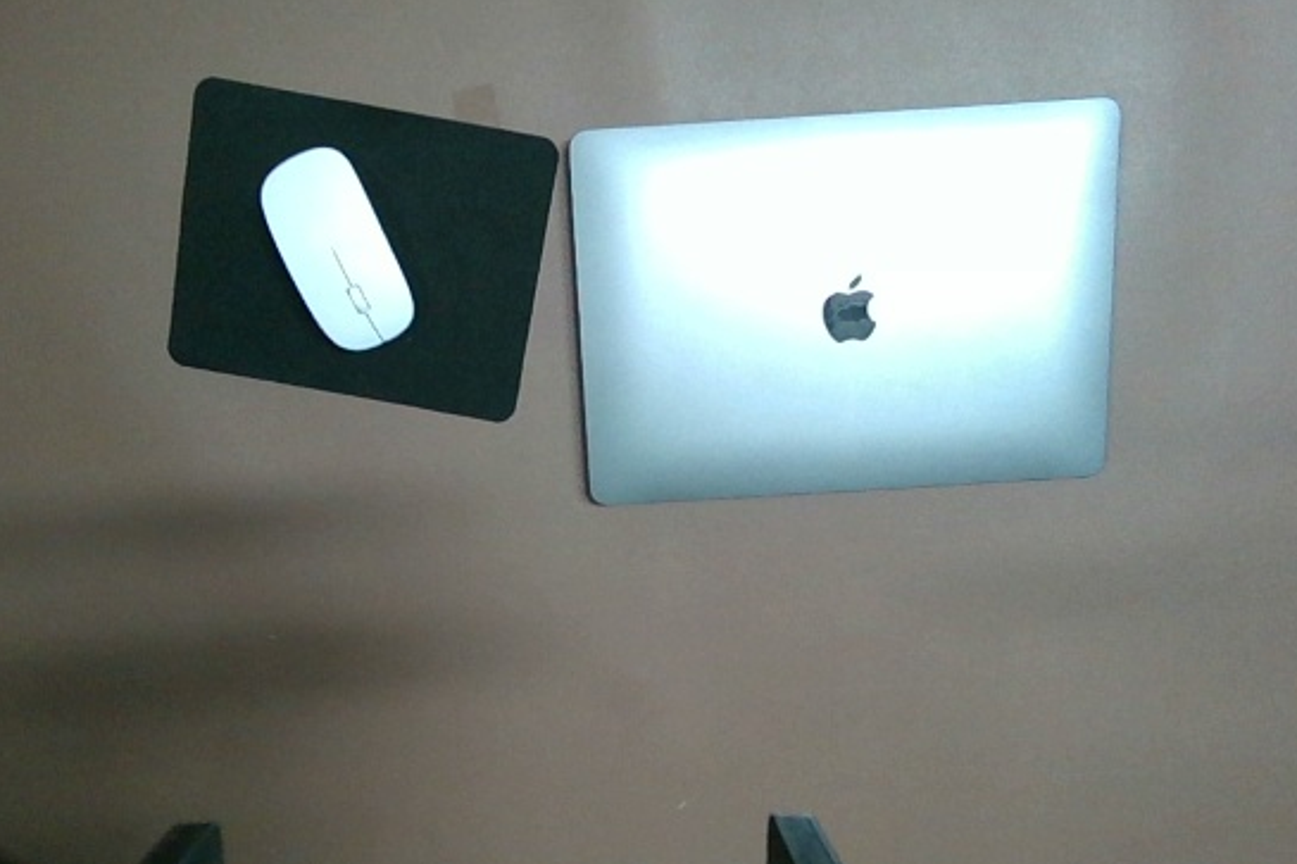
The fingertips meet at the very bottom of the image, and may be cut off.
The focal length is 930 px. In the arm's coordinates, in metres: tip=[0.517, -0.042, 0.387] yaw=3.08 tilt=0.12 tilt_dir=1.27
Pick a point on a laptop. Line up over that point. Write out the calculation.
Laptop: pixel (829, 303)
Where the gripper would land: (560, 462)
Error right in the image ≈ 0.155 m
Error up in the image ≈ 0.090 m
Image right, in the arm's axes = (cos(yaw), sin(yaw)) = (cos(3.08), sin(3.08)) = (-0.998, 0.062)
Image up, in the arm's axes = (-sin(yaw), cos(yaw)) = (-0.062, -0.998)
Move = error right × image right + error up × image up = 0.155 × (-0.998, 0.062) + 0.090 × (-0.062, -0.998) = (-0.160, -0.080) m
Goal = tip + move = (0.517, -0.042) + (-0.160, -0.080) = (0.357, -0.122) m
Length of the move = √((-0.160)² + (-0.080)²) = 0.179 m
Lined up before the move (within 0.02 m)? 0.179 ≥ 0.02, so no
